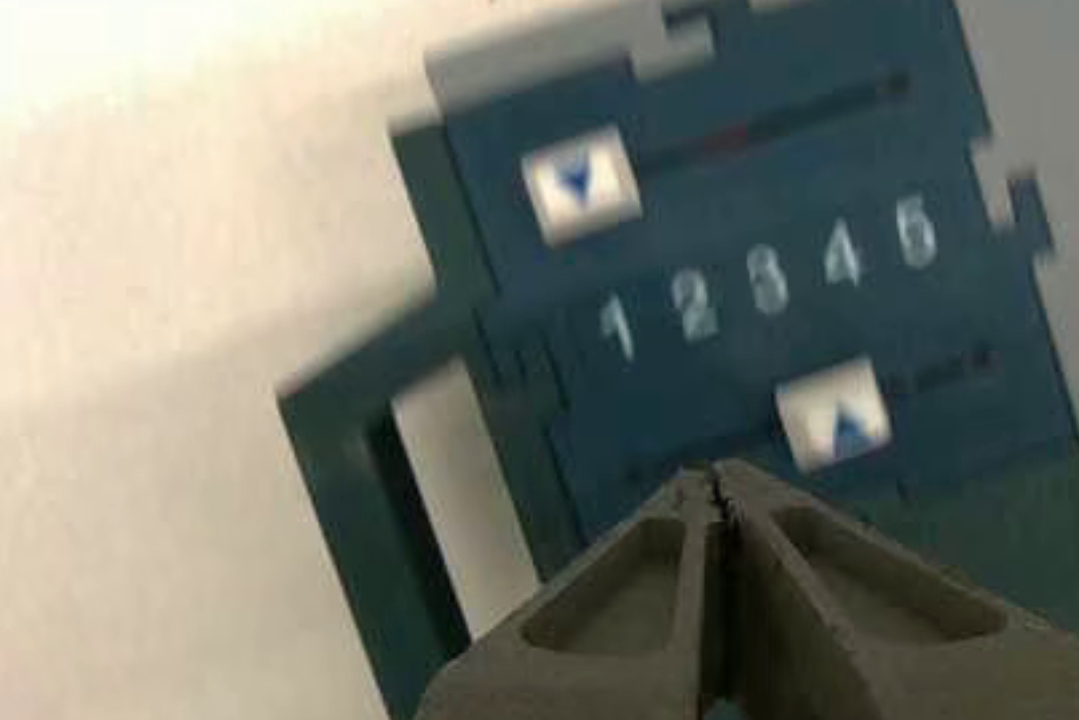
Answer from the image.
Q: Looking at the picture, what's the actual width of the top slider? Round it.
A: Around 2 cm.
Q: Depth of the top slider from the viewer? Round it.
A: Around 22 cm.
